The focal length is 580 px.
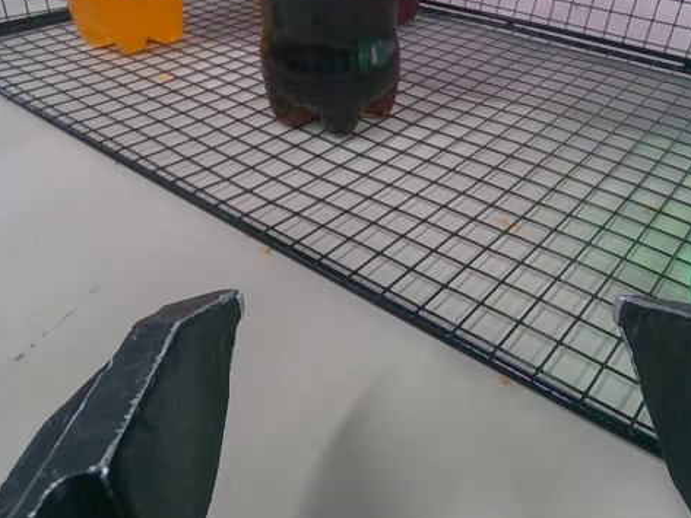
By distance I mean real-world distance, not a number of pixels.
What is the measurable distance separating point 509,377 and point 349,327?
4.7cm

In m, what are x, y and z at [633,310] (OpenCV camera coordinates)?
(0.050, 0.009, 0.097)

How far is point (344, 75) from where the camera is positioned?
0.249m

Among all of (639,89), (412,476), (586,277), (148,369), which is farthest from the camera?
(639,89)

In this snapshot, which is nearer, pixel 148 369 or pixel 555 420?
pixel 148 369

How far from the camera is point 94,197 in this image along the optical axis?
224 millimetres

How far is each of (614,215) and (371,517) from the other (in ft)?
0.484

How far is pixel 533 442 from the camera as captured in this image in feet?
0.449

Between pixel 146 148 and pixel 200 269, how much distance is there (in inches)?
3.50

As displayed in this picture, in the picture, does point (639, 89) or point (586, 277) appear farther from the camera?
point (639, 89)

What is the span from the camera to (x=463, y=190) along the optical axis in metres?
0.225

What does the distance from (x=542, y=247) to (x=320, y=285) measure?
78mm

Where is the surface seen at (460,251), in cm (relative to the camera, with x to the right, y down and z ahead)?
(4.0, -0.3, 19.6)

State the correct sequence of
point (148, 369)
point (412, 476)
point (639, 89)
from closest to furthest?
point (148, 369)
point (412, 476)
point (639, 89)

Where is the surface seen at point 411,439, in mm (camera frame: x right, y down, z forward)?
(16, 44, 139)

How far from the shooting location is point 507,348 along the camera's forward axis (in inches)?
6.32

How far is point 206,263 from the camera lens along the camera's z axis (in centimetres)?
19.3

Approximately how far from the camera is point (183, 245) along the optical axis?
20.0 centimetres

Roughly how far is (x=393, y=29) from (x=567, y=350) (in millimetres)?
169

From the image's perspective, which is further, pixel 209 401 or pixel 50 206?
pixel 50 206

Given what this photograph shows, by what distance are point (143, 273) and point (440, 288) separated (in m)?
0.095

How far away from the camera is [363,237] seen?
0.202 meters

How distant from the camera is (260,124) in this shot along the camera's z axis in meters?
0.271
